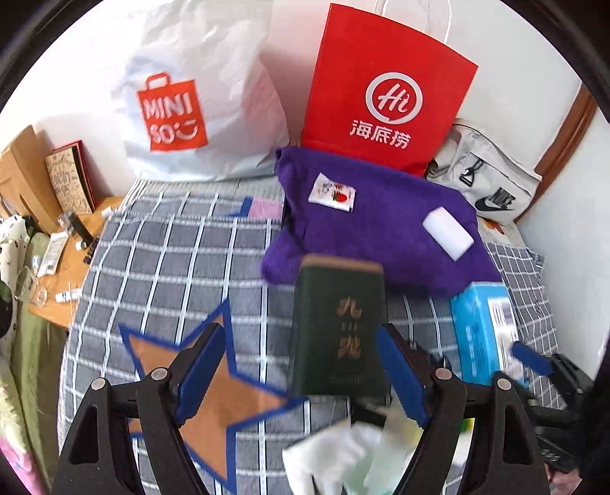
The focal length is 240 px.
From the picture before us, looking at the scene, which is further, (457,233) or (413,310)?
(457,233)

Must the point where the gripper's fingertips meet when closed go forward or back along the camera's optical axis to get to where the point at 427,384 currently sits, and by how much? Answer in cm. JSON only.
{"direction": "back", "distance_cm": 6.6}

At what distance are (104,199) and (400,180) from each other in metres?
0.748

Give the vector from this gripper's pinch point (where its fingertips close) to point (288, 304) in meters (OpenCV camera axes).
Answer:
(-0.013, 0.007, 0.111)

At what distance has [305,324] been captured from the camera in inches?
6.92

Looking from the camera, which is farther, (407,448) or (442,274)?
(442,274)

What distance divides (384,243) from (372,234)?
0.021 meters

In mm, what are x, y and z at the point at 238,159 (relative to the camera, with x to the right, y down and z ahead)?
(-83, -137, 278)

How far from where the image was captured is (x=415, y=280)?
245 mm

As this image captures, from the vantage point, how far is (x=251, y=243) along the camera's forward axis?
271 millimetres

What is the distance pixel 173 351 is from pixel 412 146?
0.428 metres

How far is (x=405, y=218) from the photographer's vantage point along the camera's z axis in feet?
1.111

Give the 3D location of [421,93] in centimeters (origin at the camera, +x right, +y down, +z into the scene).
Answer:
(16.7, -24.0, 23.0)

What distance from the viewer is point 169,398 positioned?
0.060 m

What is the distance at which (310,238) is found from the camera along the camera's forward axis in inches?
11.11

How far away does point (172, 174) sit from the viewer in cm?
28.7

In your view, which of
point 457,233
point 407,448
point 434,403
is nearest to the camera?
point 434,403

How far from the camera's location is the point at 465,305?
0.796 ft

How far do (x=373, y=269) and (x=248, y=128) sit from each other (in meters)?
0.209

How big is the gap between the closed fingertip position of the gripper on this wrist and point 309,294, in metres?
0.059

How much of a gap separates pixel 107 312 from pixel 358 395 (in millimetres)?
265

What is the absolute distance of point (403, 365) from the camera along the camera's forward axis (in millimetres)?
79

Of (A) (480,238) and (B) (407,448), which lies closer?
(B) (407,448)

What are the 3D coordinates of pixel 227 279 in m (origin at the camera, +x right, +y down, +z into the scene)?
(-0.080, 0.016, 0.245)

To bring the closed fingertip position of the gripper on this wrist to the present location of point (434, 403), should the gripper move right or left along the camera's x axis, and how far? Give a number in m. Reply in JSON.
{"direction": "right", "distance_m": 0.044}

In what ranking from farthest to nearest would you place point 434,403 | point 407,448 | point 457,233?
point 457,233 > point 407,448 > point 434,403

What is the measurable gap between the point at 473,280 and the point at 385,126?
0.895 ft
